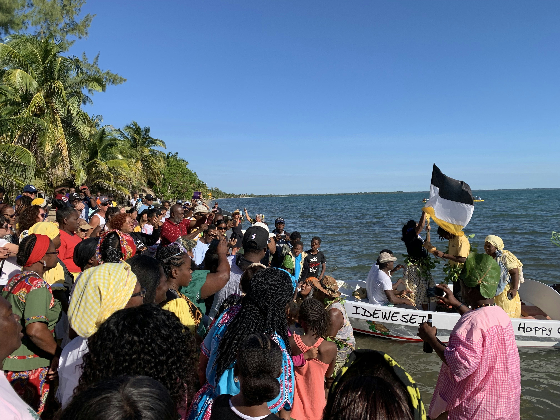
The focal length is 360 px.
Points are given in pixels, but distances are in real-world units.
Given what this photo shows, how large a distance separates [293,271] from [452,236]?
302cm

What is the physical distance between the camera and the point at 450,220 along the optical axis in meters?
6.30

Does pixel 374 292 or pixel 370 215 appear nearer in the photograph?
pixel 374 292

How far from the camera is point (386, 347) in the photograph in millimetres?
6547

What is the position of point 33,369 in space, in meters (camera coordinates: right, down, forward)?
(-1.72, 1.11, 2.50)

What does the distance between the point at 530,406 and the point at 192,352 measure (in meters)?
5.00

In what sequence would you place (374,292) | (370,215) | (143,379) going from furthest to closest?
(370,215), (374,292), (143,379)

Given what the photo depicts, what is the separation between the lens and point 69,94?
19.8 meters

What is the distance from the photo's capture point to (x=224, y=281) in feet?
10.8

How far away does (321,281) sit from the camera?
181 inches

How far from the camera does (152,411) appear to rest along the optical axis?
1.23 m

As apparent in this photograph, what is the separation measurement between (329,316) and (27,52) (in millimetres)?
20435

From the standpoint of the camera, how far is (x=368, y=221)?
124 feet

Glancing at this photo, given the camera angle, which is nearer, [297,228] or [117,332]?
[117,332]

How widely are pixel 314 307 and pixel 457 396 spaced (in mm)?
1138

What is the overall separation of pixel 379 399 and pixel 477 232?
2892 centimetres

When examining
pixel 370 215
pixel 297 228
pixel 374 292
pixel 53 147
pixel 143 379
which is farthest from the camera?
pixel 370 215

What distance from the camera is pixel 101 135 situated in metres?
24.0

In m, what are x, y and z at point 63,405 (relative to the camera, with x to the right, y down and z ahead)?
(-1.24, 1.12, 2.05)

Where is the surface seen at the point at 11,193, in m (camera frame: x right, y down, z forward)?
(-10.85, -0.68, 14.48)

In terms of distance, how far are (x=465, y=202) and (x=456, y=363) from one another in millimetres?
4797

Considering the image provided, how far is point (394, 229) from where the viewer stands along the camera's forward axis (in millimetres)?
29750

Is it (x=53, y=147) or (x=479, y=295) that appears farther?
(x=53, y=147)
